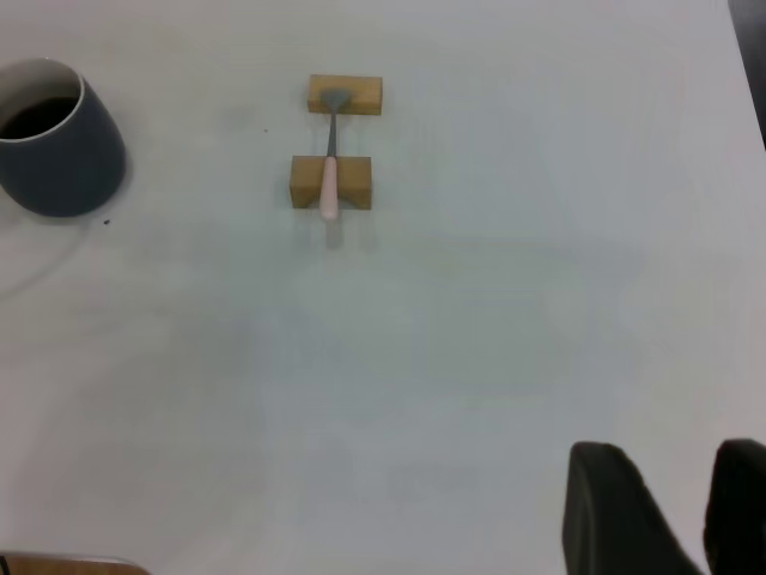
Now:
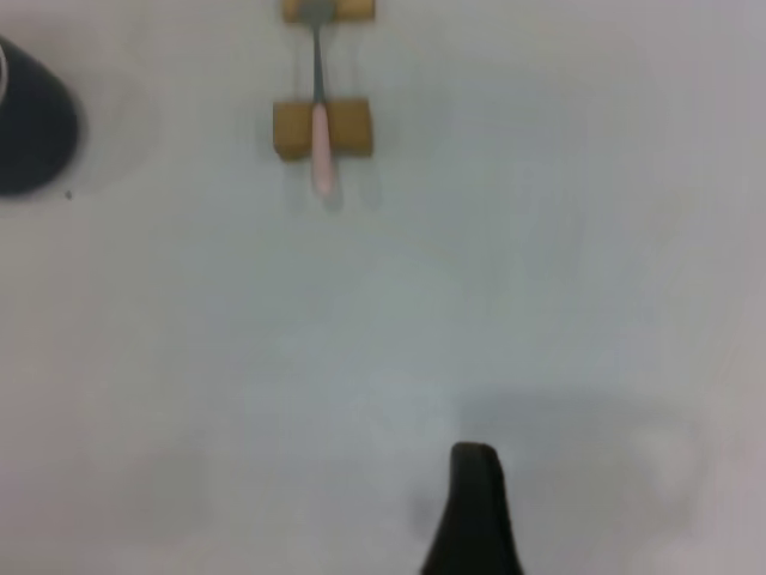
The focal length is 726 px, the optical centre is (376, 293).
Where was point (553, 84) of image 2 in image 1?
[524, 168]
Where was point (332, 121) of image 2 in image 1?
[341, 171]
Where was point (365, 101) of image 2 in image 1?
[369, 159]
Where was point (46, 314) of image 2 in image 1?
[67, 312]
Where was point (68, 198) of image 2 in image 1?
[106, 224]
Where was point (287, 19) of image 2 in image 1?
[311, 108]
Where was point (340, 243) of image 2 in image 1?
[338, 272]
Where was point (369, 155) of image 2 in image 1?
[368, 208]
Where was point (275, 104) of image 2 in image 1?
[294, 157]
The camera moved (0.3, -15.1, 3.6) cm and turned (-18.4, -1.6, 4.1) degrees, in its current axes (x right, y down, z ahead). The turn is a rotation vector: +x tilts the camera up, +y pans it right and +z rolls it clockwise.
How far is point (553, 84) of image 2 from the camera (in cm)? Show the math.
In image 1: (524, 168)
Lens distortion: small
With the camera's turn undone = (524, 168) rotated by (18.4, 1.6, -4.1) degrees = (545, -110)
Parallax in y = -110 − 84 = -194 px
Pixels from centre = -110 − 293 = -403 px
Depth = (focal length × move down − pixels from centre × move ahead) / parallax = (726 × (-15.1) − (-403) × 3.6) / (-194) = (-10962.6 − (-1450.8)) / (-194) = -9511.8 / (-194) = 49.0 cm
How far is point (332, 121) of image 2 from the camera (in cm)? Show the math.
In image 1: (341, 171)
Lens distortion: small
With the camera's turn undone = (341, 171) rotated by (18.4, 1.6, -4.1) degrees = (340, -89)
Parallax in y = -89 − 121 = -210 px
Pixels from centre = -89 − 293 = -382 px
Depth = (focal length × move down − pixels from centre × move ahead) / parallax = (726 × (-15.1) − (-382) × 3.6) / (-210) = (-10962.6 − (-1375.2)) / (-210) = -9587.4 / (-210) = 45.7 cm
